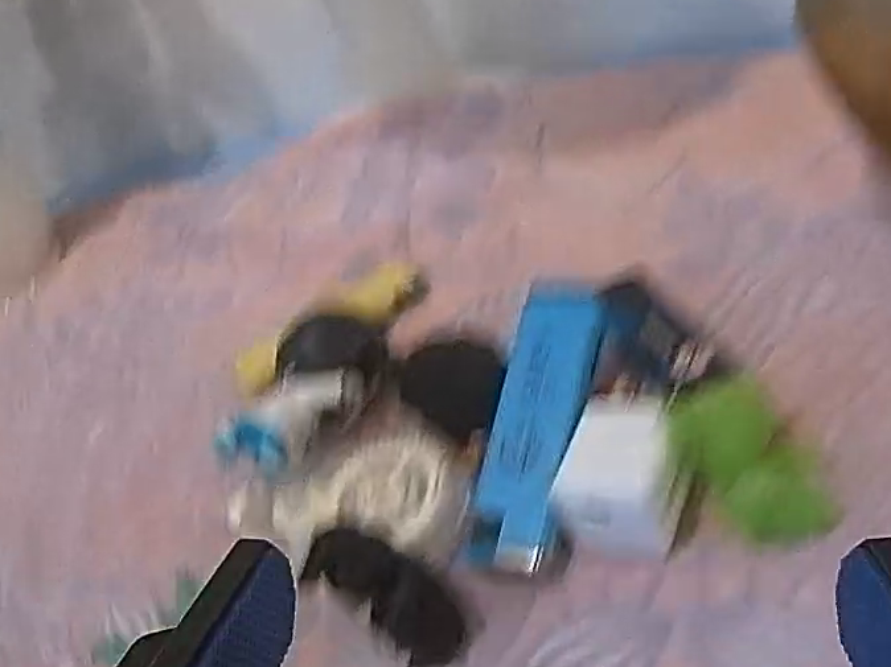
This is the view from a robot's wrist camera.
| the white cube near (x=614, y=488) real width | 31 mm |
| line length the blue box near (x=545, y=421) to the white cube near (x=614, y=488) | 34 mm |
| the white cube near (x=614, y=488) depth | 188 mm |
